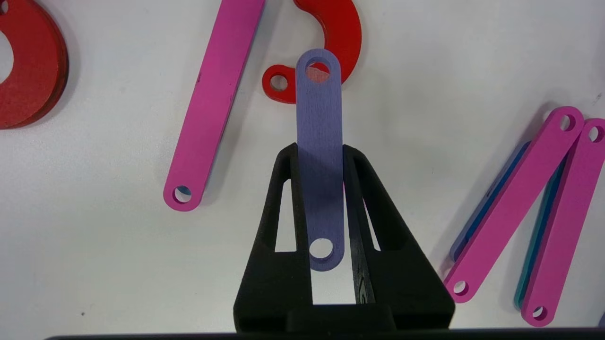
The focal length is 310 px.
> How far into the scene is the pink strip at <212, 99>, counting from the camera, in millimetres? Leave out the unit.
155
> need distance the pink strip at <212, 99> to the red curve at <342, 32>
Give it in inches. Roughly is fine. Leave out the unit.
3
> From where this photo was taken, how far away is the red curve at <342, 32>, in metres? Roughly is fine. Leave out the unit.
0.16
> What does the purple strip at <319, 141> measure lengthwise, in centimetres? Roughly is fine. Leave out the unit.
9
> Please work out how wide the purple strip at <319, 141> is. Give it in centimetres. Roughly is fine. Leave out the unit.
2
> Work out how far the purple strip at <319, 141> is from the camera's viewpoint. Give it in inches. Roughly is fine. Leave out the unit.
5
